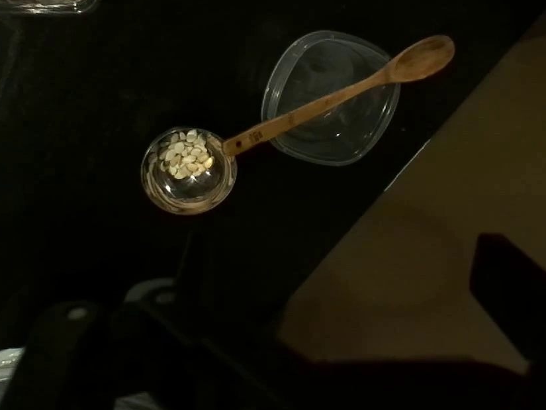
How far does point 20,387 sit from point 471,195, in centimeters?
~67.5 centimeters
I'm trying to tell which is farther from the camera, the wooden spoon at 318,105 or point 468,87.
Point 468,87
What's nearer the camera in this picture, point 20,387 or point 513,71?
Point 20,387
From the camera, how far is point 388,273, in centimeters?
~72.9 centimeters
